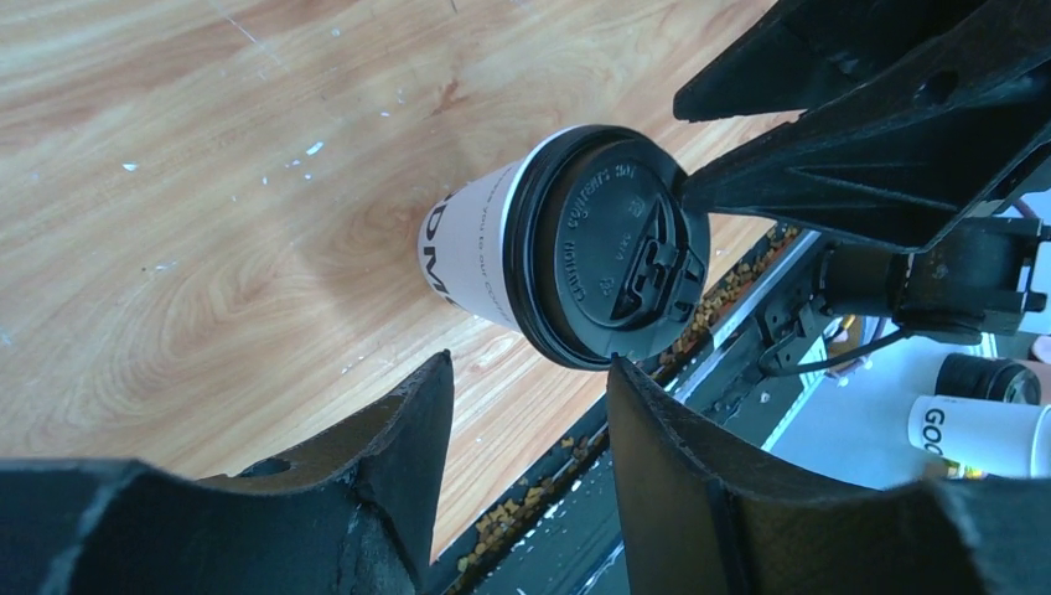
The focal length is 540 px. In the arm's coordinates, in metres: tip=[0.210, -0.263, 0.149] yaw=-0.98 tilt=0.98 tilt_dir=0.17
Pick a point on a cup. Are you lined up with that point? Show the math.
Cup: at (563, 248)
Going straight down, the gripper lands at: (381, 328)
Gap right in the picture ≈ 0.021 m
Gap up in the picture ≈ 0.034 m
Picture right, in the arm's axes = (cos(yaw), sin(yaw)) = (cos(-0.98), sin(-0.98)) = (0.557, -0.830)
Picture up, in the arm's axes = (-sin(yaw), cos(yaw)) = (0.830, 0.557)
Move = gap right * picture right + gap up * picture up = 0.021 * (0.557, -0.830) + 0.034 * (0.830, 0.557) = (0.040, 0.002) m
Goal = tip + move = (0.210, -0.263) + (0.040, 0.002) = (0.250, -0.261) m
Distance to move = sqrt(0.040^2 + 0.002^2) = 0.040 m
Lined up (within 0.02 m)? 0.040 >= 0.02, so no
